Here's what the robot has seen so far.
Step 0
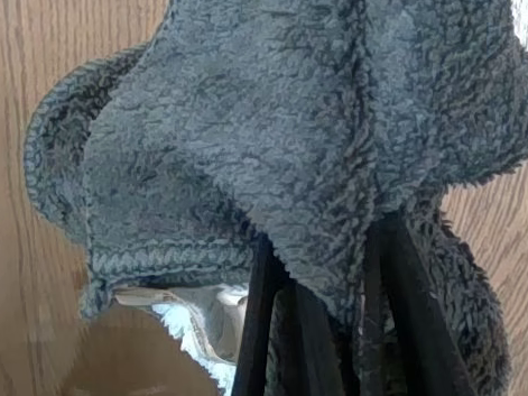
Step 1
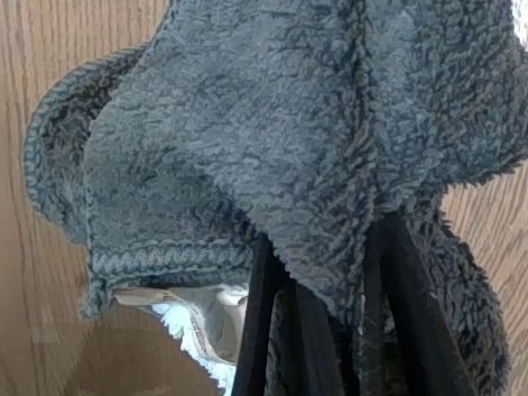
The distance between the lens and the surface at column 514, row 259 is 47.9 centimeters.
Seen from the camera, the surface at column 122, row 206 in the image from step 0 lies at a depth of 11.6 centimeters.
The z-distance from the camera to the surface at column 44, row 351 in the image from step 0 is 52.9 centimeters.
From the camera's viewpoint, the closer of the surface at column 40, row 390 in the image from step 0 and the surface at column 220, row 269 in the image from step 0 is the surface at column 220, row 269 in the image from step 0.
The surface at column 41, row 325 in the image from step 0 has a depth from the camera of 52.1 centimeters.
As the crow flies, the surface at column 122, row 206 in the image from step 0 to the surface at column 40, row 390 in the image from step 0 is 47.2 centimeters.
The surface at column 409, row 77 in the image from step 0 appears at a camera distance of 10.2 centimeters.
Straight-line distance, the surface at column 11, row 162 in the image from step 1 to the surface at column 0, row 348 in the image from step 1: 14.5 centimeters.
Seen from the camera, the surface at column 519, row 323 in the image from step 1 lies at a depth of 49.6 centimeters.
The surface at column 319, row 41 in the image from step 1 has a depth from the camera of 10.5 centimeters.
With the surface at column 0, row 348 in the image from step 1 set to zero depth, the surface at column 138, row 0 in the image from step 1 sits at -9.0 centimeters.
